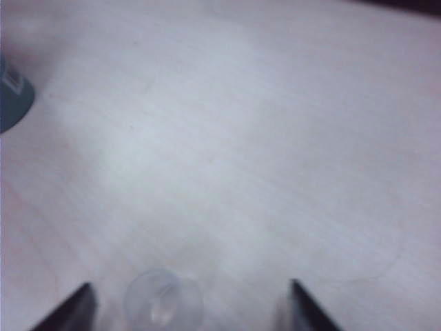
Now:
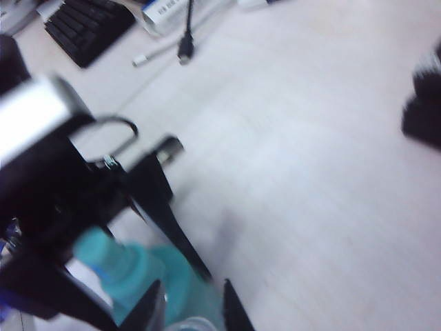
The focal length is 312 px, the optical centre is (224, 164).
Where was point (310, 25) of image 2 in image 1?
out of view
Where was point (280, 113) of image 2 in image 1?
out of view
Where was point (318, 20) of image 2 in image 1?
out of view
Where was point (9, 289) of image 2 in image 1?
out of view
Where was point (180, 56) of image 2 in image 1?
out of view
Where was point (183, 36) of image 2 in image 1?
out of view
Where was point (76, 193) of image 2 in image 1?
out of view
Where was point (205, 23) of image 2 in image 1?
out of view
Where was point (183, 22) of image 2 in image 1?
out of view
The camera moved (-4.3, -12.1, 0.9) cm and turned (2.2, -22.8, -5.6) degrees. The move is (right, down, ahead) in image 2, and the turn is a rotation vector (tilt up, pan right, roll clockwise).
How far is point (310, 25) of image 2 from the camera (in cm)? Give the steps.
In image 1: out of view, so can't triangulate
Depth: about 34.9 cm
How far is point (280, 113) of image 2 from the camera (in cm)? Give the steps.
In image 1: out of view, so can't triangulate
Depth: about 29.7 cm
